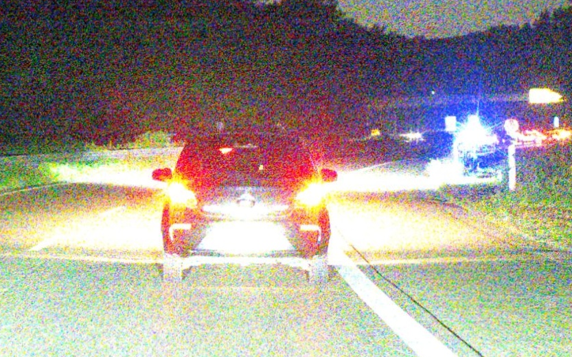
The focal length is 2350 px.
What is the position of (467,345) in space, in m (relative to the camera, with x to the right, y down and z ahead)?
(1.26, 1.16, 16.57)

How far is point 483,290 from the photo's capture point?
21.8m

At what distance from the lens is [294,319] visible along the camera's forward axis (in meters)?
18.6

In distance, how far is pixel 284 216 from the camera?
2139 centimetres

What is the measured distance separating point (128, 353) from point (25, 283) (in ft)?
21.8

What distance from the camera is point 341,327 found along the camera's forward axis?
17846 mm

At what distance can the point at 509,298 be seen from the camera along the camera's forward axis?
21.0 metres

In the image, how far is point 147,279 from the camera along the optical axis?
76.0 ft

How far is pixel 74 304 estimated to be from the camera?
64.1ft

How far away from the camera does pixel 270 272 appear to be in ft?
70.3

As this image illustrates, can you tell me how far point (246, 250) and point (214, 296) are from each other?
2.97 feet

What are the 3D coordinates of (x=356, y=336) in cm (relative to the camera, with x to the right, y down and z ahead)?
(52, 114, 1720)

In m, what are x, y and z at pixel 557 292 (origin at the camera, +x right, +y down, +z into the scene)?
(2.52, 1.05, 22.04)

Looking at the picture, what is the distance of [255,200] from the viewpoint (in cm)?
2147
